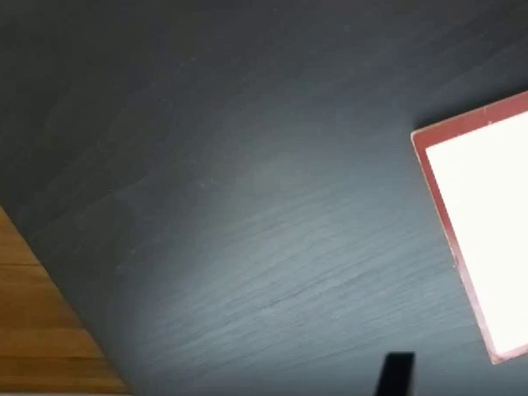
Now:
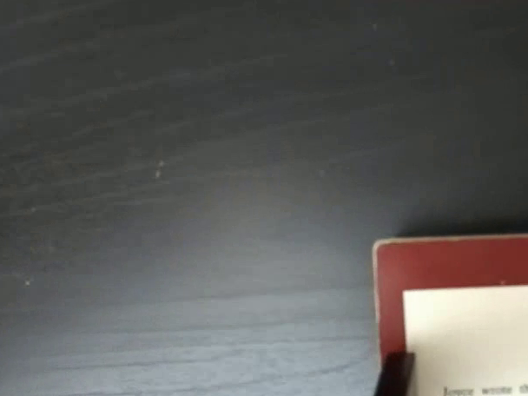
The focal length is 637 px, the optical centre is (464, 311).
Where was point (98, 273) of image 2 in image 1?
[303, 181]
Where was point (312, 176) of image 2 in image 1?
[374, 117]
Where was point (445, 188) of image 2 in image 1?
[425, 106]
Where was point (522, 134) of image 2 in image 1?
[448, 76]
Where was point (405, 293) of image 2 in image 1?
[427, 150]
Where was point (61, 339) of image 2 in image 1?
[296, 212]
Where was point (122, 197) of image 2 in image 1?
[304, 148]
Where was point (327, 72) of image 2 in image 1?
[368, 75]
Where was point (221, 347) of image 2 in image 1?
[359, 195]
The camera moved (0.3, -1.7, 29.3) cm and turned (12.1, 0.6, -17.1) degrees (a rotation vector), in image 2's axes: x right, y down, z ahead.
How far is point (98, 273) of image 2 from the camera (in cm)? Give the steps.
In image 1: (303, 181)
Lens distortion: small
With the camera's turn undone = (303, 181) rotated by (-12.1, -0.6, 17.1) degrees = (325, 274)
Shift in x = 325 - 98 = 227 px
Pixels from centre = 325 - 464 = -139 px
Depth = (focal length * move right - pixels from centre * move ahead) / shift = (637 * 0.3 - (-139) * 29.3) / 227 = (191.1 - (-4072.7)) / 227 = 4263.8 / 227 = 18.8 cm
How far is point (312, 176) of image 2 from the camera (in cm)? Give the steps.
In image 1: (374, 117)
Lens distortion: small
With the camera's turn undone = (374, 117) rotated by (-12.1, -0.6, 17.1) degrees = (410, 237)
Shift in x = 410 - 312 = 98 px
Pixels from centre = 410 - 464 = -54 px
Depth = (focal length * move right - pixels from centre * move ahead) / shift = (637 * 0.3 - (-54) * 29.3) / 98 = (191.1 - (-1582.2)) / 98 = 1773.3 / 98 = 18.1 cm
